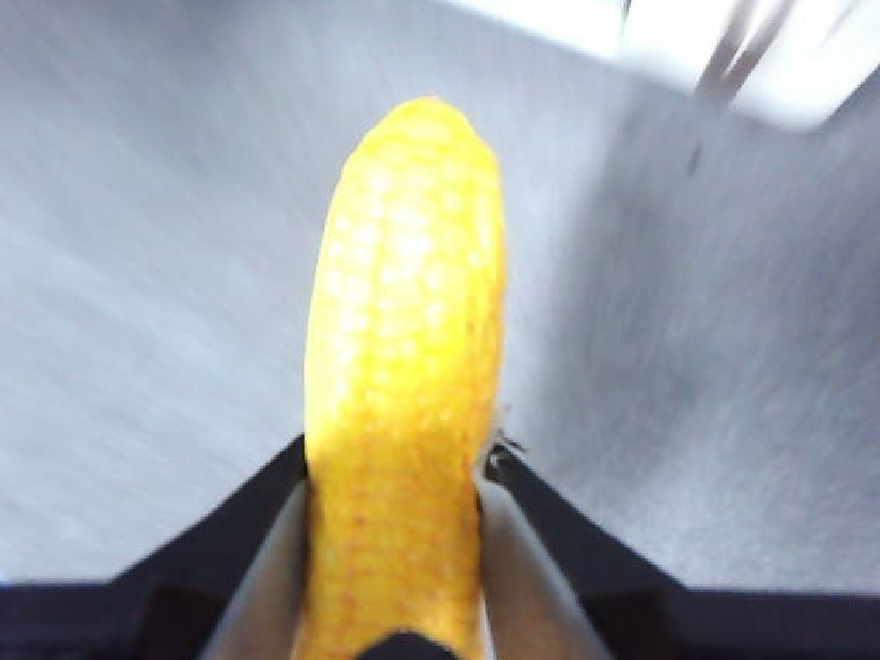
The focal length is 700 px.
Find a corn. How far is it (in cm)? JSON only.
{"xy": [403, 352], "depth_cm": 10.4}
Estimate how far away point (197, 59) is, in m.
0.288
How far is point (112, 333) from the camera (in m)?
0.282
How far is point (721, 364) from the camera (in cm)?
24.0
